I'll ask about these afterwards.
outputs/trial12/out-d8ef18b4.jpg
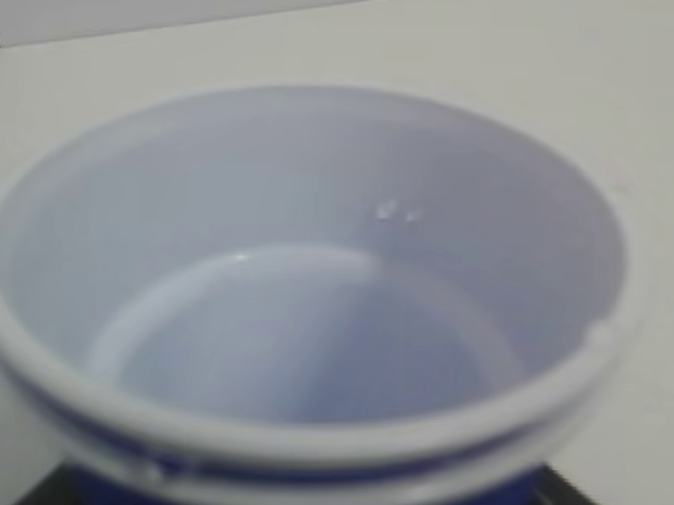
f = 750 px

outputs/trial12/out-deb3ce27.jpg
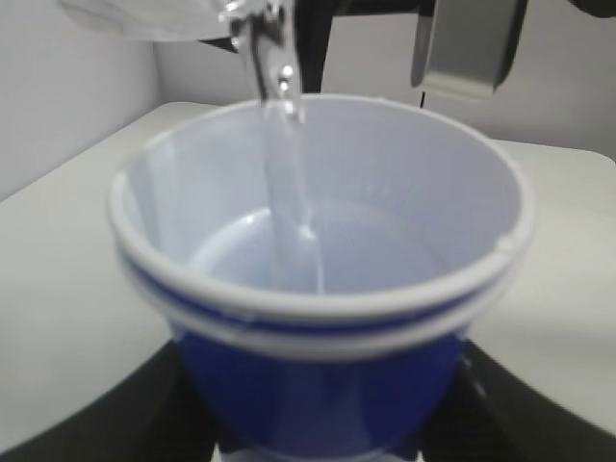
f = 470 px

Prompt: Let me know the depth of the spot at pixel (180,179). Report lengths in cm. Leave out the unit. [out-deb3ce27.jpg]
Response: 10.2

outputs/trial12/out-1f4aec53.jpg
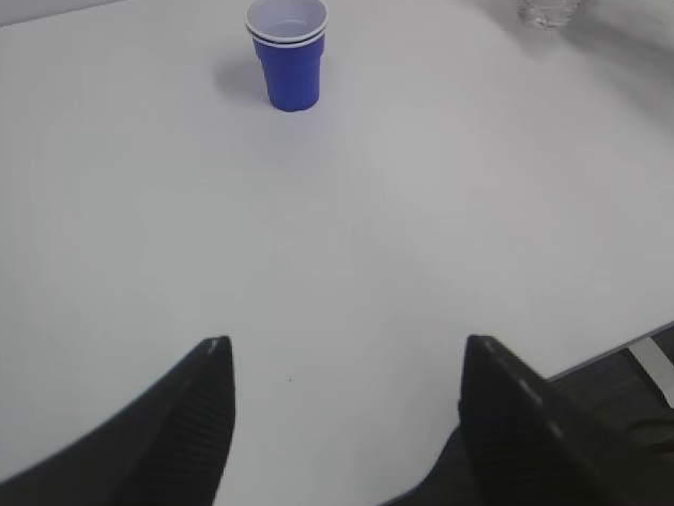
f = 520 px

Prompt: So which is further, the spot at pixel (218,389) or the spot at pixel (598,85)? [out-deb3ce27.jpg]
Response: spot at pixel (598,85)

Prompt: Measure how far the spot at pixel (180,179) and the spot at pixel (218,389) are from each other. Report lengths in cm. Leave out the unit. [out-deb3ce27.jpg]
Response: 4.5

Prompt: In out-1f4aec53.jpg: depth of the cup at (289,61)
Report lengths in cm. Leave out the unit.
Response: 44.7

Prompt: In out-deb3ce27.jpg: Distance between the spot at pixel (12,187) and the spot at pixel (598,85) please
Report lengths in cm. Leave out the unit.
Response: 64.4

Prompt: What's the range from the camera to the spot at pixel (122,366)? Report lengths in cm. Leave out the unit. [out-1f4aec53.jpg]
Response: 36.6

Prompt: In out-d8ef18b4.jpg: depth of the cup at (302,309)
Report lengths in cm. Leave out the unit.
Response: 11.8

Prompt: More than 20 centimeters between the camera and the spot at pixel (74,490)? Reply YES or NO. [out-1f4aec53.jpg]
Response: NO

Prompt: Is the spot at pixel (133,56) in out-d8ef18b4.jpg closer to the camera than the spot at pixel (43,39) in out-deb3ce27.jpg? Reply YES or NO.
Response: YES

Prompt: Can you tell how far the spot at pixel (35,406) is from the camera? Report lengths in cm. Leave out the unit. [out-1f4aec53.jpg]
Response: 35.1

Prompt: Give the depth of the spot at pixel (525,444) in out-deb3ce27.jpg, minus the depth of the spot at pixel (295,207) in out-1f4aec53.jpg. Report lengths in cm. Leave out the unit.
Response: -37.9

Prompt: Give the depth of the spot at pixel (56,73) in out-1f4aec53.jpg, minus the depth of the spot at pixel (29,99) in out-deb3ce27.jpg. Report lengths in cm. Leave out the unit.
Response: 8.5

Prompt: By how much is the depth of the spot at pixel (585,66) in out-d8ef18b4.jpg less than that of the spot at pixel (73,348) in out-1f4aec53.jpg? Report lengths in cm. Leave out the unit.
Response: 5.1

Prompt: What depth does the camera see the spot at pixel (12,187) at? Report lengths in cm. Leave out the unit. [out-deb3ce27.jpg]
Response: 45.2

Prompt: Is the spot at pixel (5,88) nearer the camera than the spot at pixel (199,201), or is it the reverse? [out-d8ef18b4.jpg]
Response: spot at pixel (199,201)

